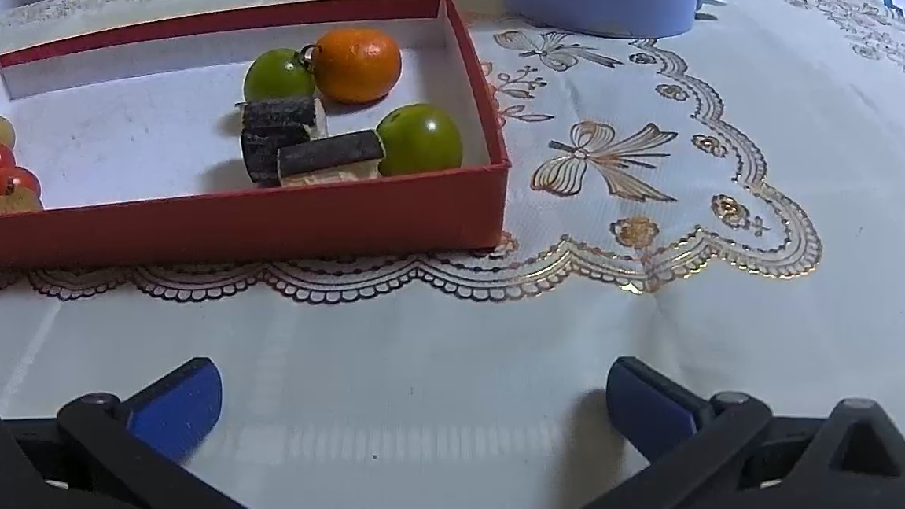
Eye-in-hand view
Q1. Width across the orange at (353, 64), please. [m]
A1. 0.043

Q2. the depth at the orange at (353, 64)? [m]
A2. 0.265

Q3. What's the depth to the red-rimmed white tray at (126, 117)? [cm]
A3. 29.9

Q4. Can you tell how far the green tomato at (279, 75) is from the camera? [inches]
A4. 10.1

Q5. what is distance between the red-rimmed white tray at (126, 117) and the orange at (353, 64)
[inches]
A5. 5.5

